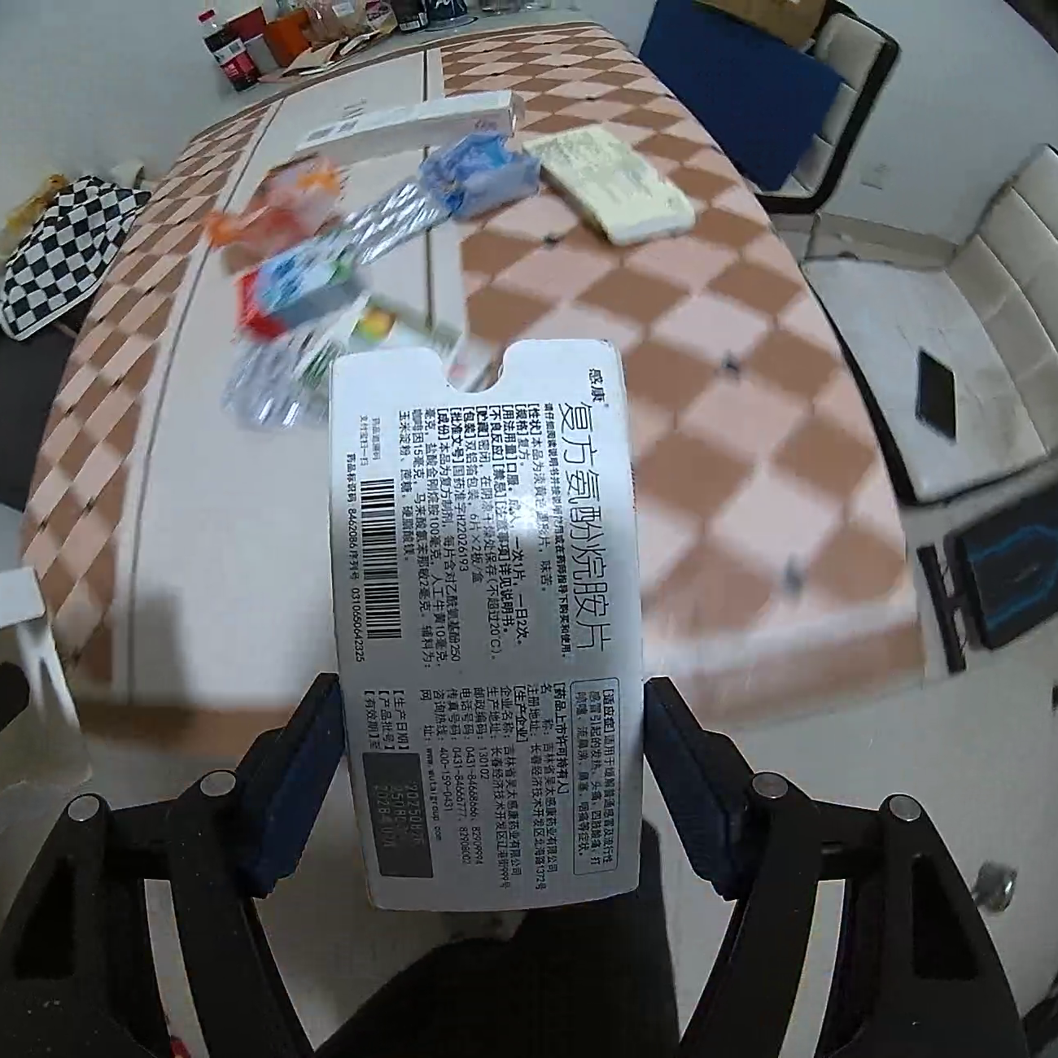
How much jaw opening does the grey-white medicine box require?
[a] 9 centimeters
[b] 6 centimeters
[b] 6 centimeters
Can you tell me whether the table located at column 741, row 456 or the grey-white medicine box is closer to the camera?
[a] the table
[b] the grey-white medicine box
[b] the grey-white medicine box
